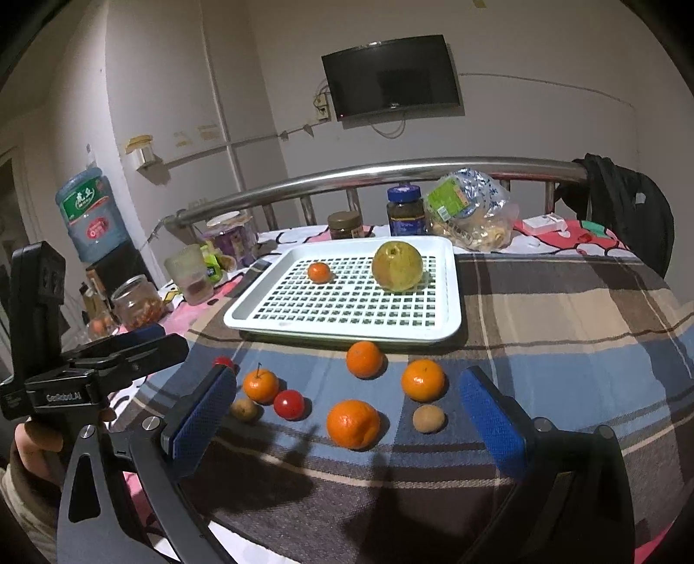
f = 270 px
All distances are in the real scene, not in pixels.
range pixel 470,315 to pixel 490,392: 25.5 cm
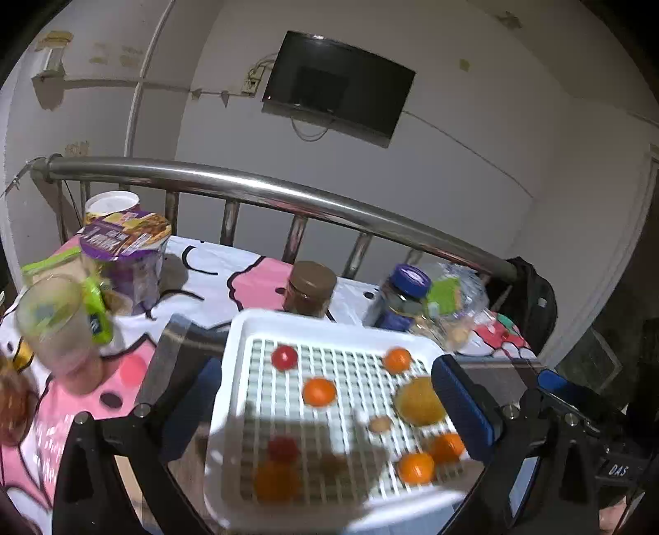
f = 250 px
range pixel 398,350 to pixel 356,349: 6.1 cm
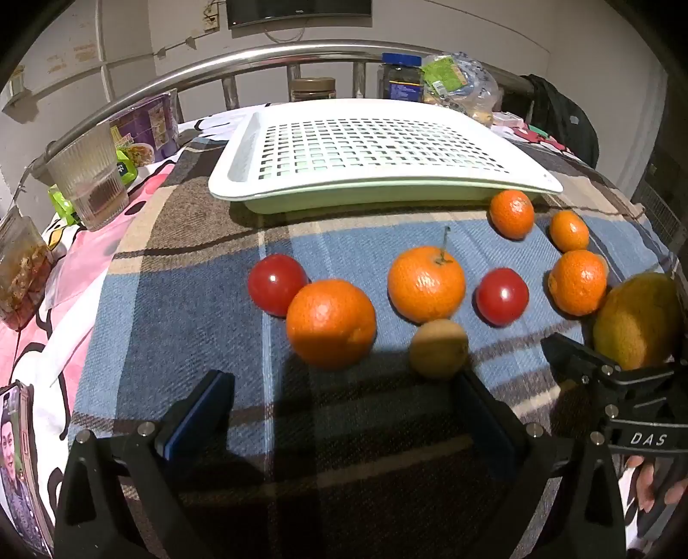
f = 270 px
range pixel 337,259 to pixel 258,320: 5.9 cm
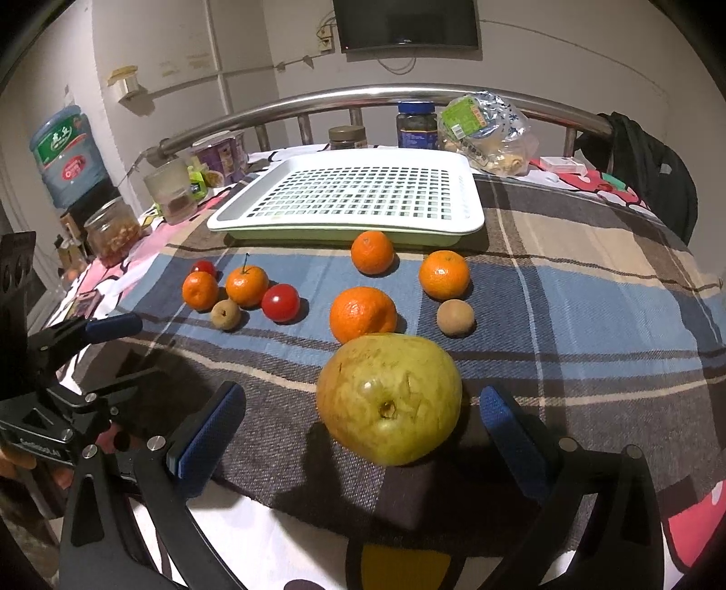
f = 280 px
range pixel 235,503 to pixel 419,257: 24.9 cm
